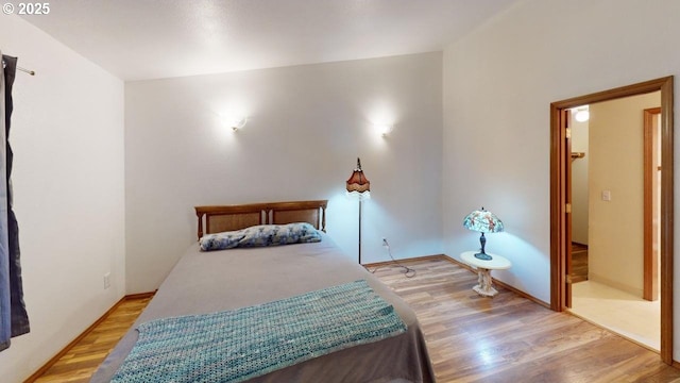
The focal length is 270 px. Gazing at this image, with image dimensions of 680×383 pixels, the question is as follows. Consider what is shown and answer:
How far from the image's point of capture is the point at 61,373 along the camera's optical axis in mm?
1973

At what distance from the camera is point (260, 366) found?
109 cm

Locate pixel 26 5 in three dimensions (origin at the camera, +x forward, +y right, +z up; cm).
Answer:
(173, -200, 118)

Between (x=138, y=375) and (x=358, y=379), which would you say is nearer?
(x=138, y=375)

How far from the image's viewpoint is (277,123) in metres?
3.45

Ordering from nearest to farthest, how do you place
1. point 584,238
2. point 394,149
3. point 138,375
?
point 138,375
point 394,149
point 584,238

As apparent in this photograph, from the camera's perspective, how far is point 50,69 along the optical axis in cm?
206

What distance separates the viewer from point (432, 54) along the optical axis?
13.2 feet

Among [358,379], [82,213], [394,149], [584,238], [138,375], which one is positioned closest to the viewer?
[138,375]

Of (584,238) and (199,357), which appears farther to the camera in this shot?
(584,238)

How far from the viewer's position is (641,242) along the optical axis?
2.88 meters

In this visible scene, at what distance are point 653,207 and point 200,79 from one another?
202 inches

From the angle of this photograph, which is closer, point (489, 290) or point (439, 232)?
point (489, 290)

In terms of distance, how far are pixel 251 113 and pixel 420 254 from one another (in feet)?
10.1

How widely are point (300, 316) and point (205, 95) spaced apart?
2872 mm

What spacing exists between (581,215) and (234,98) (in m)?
5.84

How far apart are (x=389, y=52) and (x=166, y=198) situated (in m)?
3.36

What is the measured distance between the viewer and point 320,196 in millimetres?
3623

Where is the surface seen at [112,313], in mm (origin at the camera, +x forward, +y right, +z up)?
(2799, -2349, -1254)

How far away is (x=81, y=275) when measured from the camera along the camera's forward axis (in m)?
2.38

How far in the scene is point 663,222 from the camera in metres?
1.89

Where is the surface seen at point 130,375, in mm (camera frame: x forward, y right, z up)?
(1021, -789, -689)

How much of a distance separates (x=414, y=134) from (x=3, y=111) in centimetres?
387
